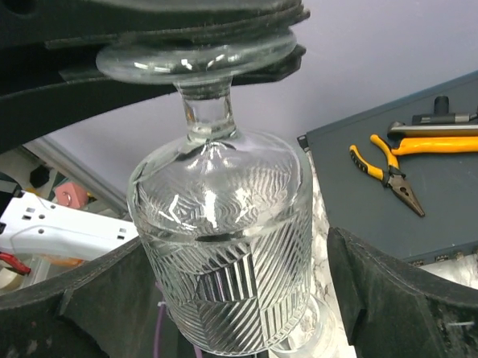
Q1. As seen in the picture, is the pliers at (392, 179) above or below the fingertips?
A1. In the picture, the pliers at (392, 179) is above the fingertips.

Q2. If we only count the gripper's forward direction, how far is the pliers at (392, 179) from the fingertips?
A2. Roughly 230 millimeters ahead of the tips.

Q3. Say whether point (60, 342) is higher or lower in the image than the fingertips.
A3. In the image, point (60, 342) appears lower than the fingertips.

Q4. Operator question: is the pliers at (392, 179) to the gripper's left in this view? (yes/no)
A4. no

